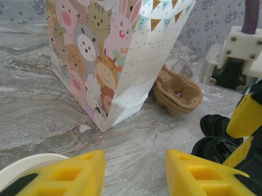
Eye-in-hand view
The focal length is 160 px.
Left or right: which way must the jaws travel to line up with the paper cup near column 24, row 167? Left.
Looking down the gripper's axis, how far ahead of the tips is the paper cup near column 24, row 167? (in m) 0.030 metres.
